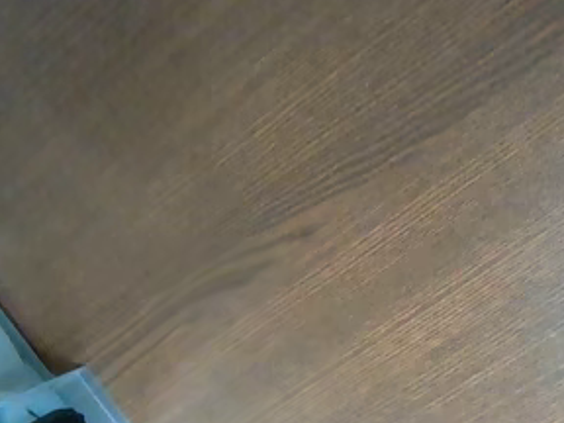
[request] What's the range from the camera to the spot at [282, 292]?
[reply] 0.393 m
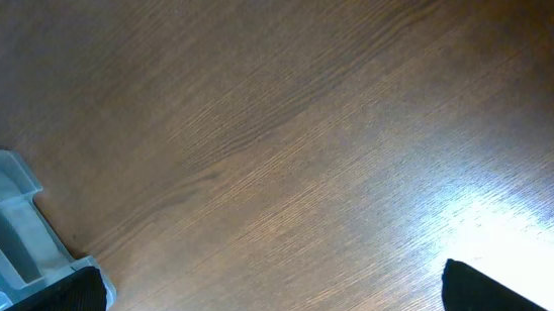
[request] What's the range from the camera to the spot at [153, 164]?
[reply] 0.381 m
